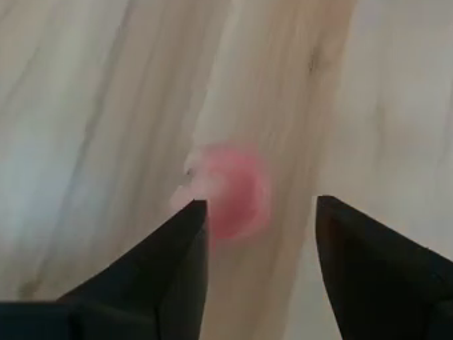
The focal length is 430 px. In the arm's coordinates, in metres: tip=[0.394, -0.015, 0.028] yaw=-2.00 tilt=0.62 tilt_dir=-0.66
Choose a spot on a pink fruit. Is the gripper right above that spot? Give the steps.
Pink fruit: at (231, 194)
Where the gripper would land: (235, 224)
Error right in the picture ≈ -0.001 m
Error up in the picture ≈ 0.010 m
Picture right, in the arm's axes = (cos(yaw), sin(yaw)) = (cos(-2.00), sin(-2.00)) = (-0.416, -0.909)
Picture up, in the arm's axes = (-sin(yaw), cos(yaw)) = (0.909, -0.416)
Move = error right × picture right + error up × picture up = -0.001 × (-0.416, -0.909) + 0.010 × (0.909, -0.416) = (0.010, -0.003) m
New position = tip + move = (0.394, -0.015) + (0.010, -0.003) = (0.404, -0.018) m
Length of the move = √(0.010² + (-0.003)²) = 0.010 m
Lined up (within 0.02 m)? 0.010 < 0.02, so yes
